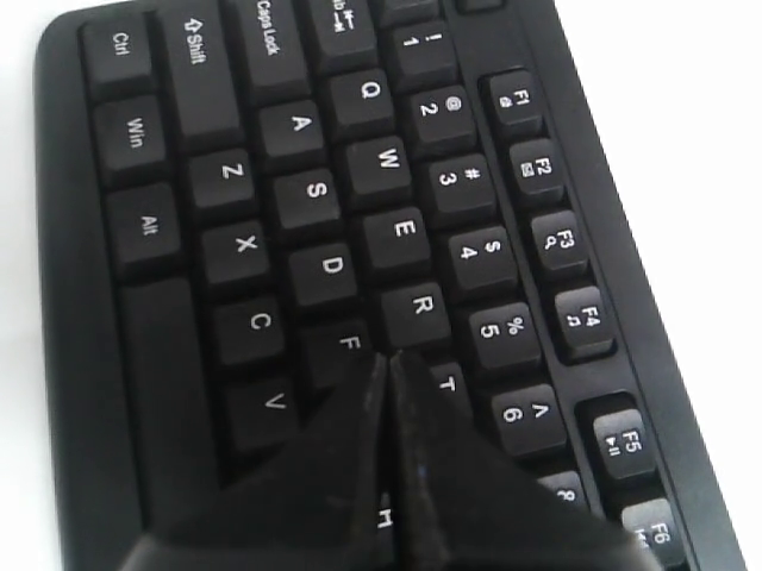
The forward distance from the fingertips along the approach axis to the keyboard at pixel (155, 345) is 1.8 centimetres.
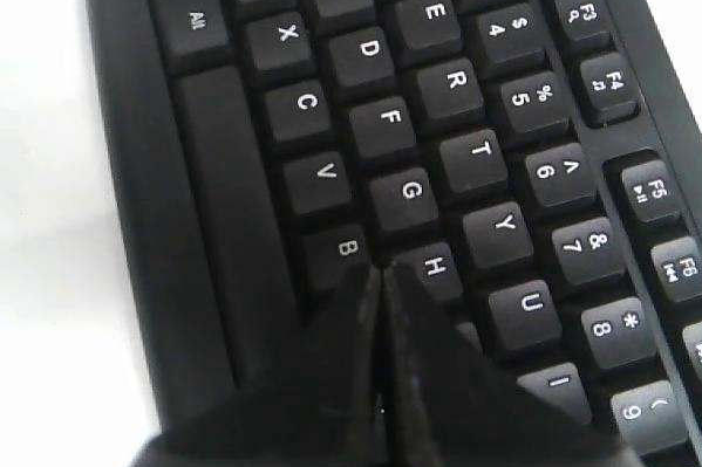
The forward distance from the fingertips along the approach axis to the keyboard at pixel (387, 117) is 3.6 centimetres.
